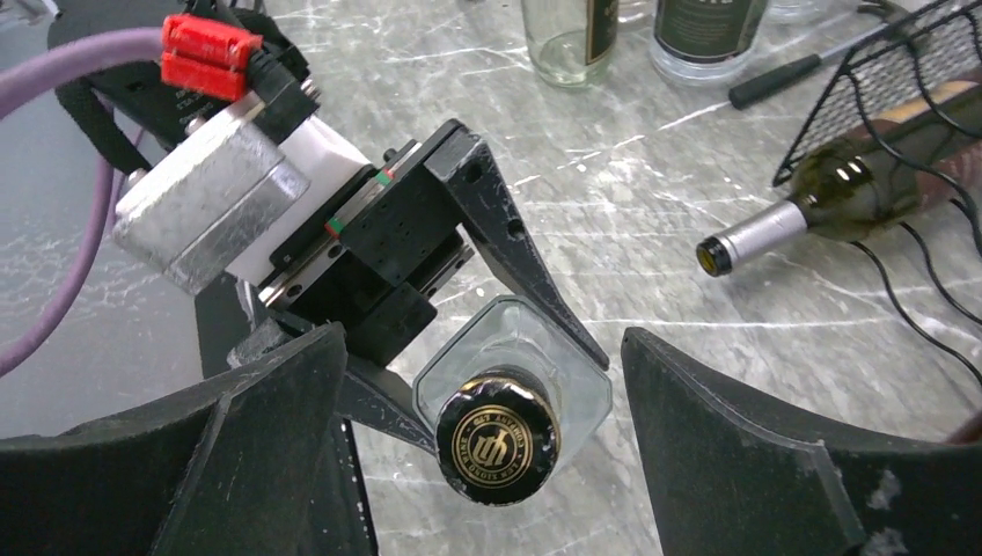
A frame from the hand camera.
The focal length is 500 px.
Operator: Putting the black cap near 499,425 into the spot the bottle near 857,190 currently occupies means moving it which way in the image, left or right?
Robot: right
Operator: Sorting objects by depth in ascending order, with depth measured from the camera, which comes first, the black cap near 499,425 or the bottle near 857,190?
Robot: the black cap
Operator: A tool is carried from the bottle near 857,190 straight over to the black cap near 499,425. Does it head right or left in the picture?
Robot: left
